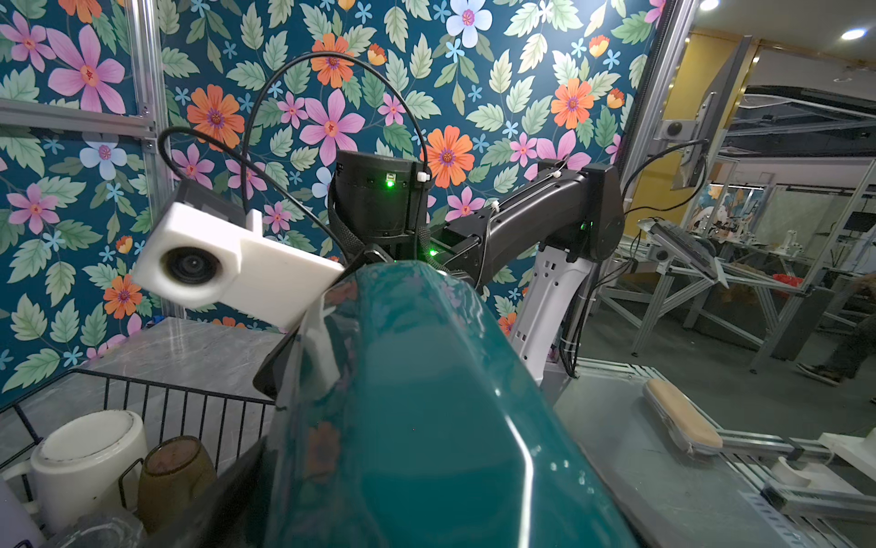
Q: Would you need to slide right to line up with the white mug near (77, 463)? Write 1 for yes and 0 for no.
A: 0
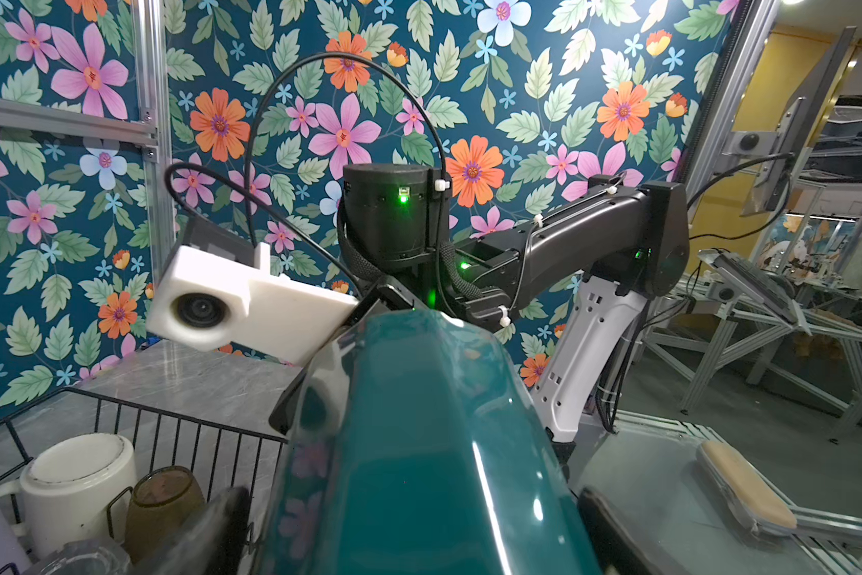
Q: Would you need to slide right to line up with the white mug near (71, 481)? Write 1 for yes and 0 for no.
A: 0
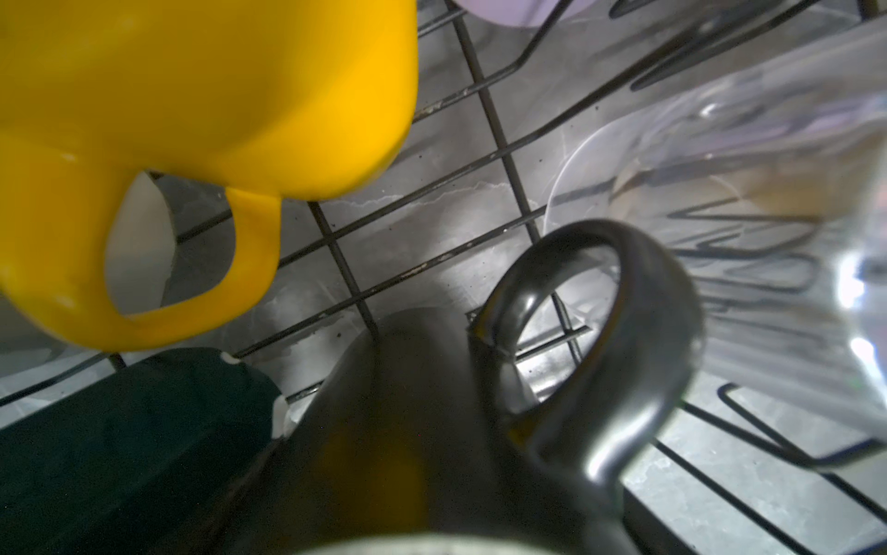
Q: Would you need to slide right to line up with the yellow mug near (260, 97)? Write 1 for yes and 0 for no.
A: 0
